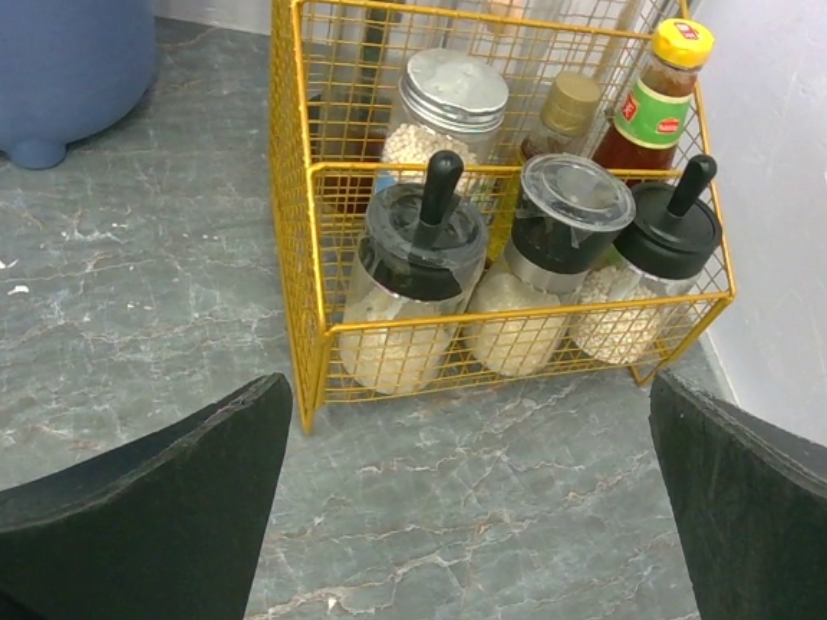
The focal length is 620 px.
> If only the left half of the picture were blacked out, would the black knobbed lid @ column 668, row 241 be mostly blacked out too?
no
> Would a gripper nudging the black knobbed lid straight to the image's closest side edge push it left or right?
right
